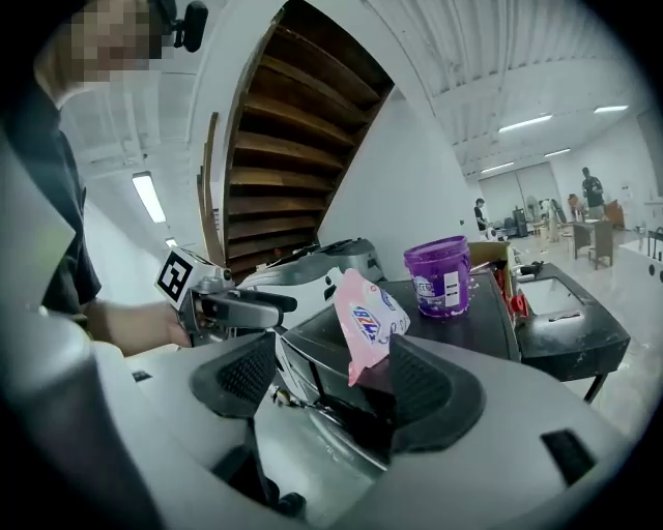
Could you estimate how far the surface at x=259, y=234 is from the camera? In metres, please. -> Looks like 1.556 m.
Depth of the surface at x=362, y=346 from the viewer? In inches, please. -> Roughly 8.5 in.
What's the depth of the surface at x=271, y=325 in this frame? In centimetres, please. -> I'd say 16.3 cm.
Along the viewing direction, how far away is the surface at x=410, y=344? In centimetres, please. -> Close to 6.9 cm.
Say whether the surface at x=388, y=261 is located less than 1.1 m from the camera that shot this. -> Nope.
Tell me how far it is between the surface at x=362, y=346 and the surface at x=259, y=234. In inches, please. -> 63.7 in
